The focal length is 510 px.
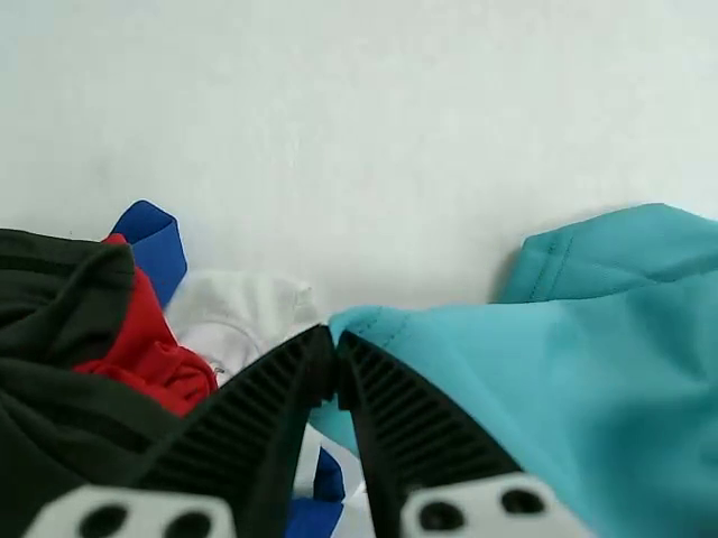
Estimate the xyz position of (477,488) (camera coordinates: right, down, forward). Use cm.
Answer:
(1.8, 3.3, 7.6)

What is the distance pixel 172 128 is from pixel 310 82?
83 millimetres

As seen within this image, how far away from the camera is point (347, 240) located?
0.849 ft

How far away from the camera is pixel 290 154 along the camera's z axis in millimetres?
278

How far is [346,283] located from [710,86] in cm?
21.2

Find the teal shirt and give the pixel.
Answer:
(582, 370)

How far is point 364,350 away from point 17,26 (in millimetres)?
353

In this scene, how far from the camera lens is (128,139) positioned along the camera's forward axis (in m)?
0.293

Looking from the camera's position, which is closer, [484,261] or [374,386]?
[374,386]

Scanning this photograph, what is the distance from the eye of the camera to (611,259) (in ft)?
0.727

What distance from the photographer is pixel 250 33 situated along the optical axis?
304mm

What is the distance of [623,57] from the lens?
0.270 m

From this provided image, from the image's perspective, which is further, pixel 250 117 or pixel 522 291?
pixel 250 117

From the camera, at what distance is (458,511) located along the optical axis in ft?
0.239

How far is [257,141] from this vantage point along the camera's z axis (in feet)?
0.926

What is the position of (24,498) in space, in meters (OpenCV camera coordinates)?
(-0.104, 0.071, 0.157)

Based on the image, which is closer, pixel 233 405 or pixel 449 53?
pixel 233 405

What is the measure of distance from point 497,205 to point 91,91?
24.8 cm
